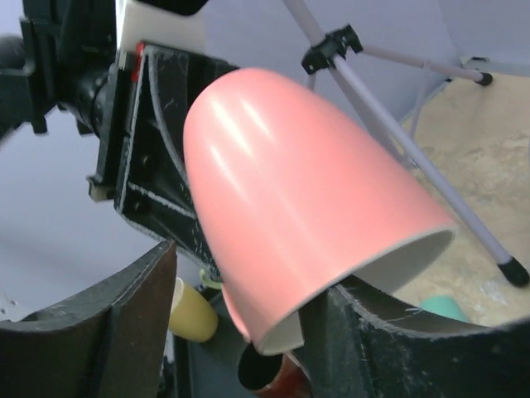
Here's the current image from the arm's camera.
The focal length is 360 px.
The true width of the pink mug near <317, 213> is 68 mm.
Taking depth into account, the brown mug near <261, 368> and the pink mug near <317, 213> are 384 mm apart.
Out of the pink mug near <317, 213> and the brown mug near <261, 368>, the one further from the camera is the brown mug.
